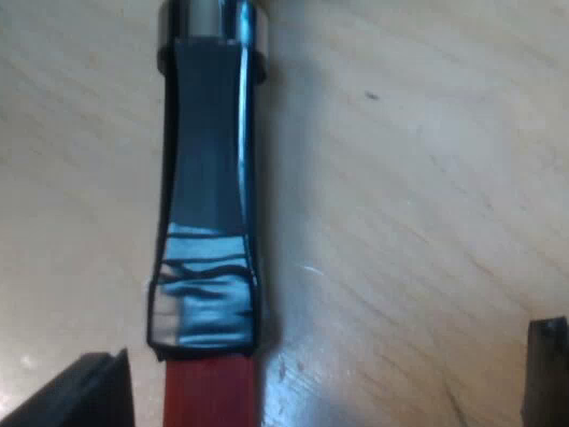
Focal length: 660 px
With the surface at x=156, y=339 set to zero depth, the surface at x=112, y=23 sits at 5 centimetres.
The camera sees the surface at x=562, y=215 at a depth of 17 centimetres.
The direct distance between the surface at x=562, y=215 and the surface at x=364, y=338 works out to 6 centimetres.
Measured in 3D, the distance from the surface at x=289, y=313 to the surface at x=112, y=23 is 10 centimetres.
